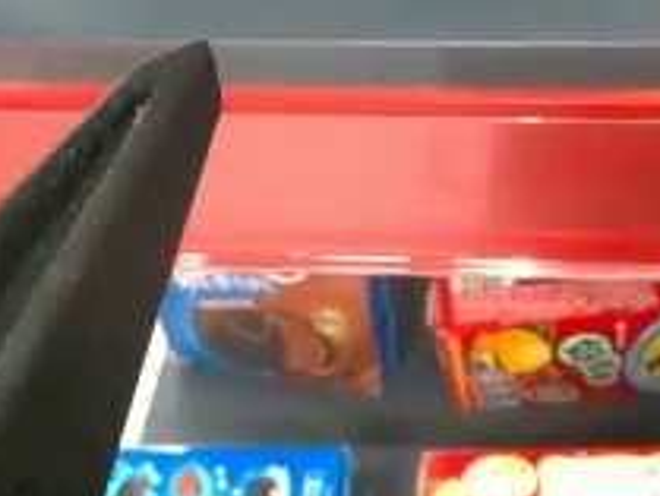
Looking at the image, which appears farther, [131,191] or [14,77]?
[14,77]

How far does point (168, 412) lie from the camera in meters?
0.607

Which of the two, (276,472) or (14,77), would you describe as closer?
(14,77)

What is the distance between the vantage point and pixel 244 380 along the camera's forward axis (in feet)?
1.995

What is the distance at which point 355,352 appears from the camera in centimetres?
57.4

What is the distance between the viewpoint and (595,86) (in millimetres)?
197

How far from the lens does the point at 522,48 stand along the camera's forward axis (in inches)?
7.68

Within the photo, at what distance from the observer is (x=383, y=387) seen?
589 millimetres

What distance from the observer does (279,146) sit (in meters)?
0.215

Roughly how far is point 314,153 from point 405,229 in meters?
0.024

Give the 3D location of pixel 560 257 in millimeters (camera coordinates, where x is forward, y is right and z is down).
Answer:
(209, 48, 2)

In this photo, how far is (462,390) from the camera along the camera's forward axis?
563mm

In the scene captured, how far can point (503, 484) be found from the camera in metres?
0.469

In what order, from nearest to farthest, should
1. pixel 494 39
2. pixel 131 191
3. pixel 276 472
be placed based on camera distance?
pixel 131 191, pixel 494 39, pixel 276 472

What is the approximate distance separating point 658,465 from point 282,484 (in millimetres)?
171

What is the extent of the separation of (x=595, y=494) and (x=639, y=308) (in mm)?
97

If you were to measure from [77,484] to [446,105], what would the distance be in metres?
0.125

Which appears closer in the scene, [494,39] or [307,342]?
[494,39]

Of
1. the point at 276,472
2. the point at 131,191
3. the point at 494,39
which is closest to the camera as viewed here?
the point at 131,191

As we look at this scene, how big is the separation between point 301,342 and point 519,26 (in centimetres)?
39.7

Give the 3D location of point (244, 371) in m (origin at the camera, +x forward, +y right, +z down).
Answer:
(0.609, -0.044, 0.068)

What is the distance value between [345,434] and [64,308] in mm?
499

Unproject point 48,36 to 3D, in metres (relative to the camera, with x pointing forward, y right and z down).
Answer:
(0.219, -0.055, -0.043)
